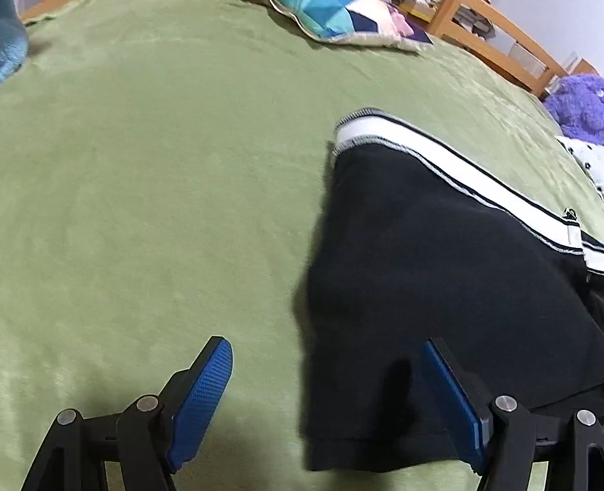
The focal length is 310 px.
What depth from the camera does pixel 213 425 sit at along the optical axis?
0.123m

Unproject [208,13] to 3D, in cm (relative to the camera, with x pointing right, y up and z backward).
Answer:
(-18.7, 44.3, -44.2)

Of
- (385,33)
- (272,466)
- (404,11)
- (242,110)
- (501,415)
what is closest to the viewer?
(501,415)

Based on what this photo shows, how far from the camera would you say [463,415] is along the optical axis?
0.221 feet

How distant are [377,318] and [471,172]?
16.7 cm

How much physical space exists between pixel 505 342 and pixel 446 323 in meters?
0.047

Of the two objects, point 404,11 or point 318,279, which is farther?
point 404,11

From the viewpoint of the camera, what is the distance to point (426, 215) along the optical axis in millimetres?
181

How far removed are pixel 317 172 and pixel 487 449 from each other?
223 mm

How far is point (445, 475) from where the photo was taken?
0.423 ft

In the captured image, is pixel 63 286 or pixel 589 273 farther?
pixel 589 273

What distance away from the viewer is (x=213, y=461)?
113 millimetres

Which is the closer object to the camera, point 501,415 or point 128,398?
point 501,415

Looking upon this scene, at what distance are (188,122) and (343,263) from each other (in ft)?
0.617

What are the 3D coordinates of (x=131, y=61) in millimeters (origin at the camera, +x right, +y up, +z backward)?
(-217, 231, -289)

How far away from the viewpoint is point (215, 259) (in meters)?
0.176

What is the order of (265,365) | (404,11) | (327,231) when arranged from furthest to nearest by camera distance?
(404,11), (327,231), (265,365)

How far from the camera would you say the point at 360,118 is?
23.0 cm

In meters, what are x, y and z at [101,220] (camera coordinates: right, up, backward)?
(-0.131, 0.018, -0.169)

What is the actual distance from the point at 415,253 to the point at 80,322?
0.193 metres

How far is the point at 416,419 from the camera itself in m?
0.124

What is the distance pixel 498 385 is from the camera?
0.138 metres

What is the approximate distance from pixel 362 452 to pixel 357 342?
56mm
